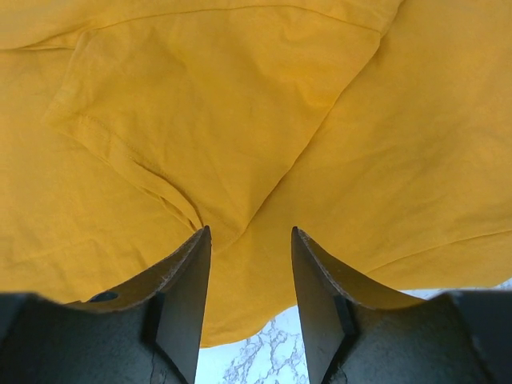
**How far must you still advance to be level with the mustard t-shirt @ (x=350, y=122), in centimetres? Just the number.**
9.7

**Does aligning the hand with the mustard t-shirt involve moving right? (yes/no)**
yes

